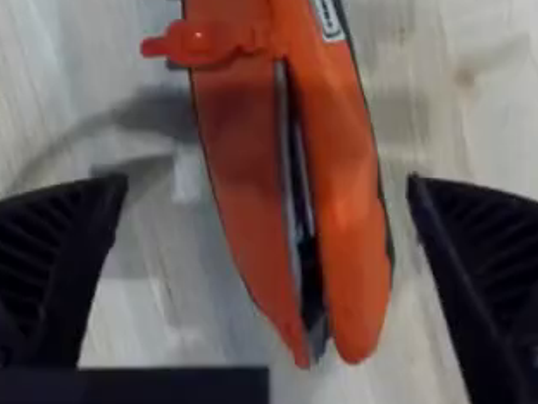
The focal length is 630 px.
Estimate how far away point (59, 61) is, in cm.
33.9
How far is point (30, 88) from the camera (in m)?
0.340
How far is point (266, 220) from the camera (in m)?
0.272
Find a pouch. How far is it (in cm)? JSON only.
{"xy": [280, 144], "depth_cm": 25.3}
